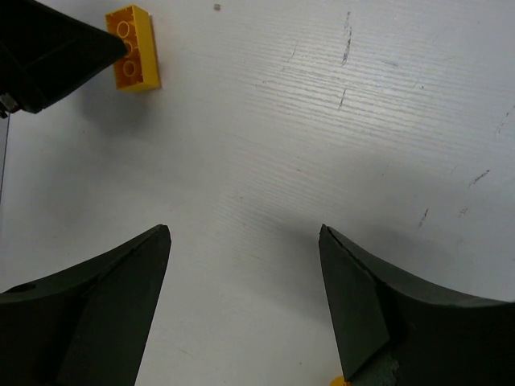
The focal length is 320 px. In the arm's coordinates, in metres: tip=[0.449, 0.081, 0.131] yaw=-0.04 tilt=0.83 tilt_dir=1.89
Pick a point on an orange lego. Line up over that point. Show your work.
Orange lego: at (137, 74)
Spot straight below the gripper: (301, 201)
Error right in the image ≈ -0.139 m
Error up in the image ≈ 0.107 m
Image right, in the arm's axes = (cos(yaw), sin(yaw)) = (cos(-0.04), sin(-0.04)) = (0.999, -0.040)
Image up, in the arm's axes = (-sin(yaw), cos(yaw)) = (0.040, 0.999)
Move = error right · image right + error up · image up = -0.139 · (0.999, -0.040) + 0.107 · (0.040, 0.999) = (-0.135, 0.112) m
Target = tip + move = (0.449, 0.081) + (-0.135, 0.112) = (0.314, 0.193) m
Distance to move = √((-0.135)² + 0.112²) = 0.175 m
Lined up before moving (within 0.02 m)? 0.175 ≥ 0.02, so no
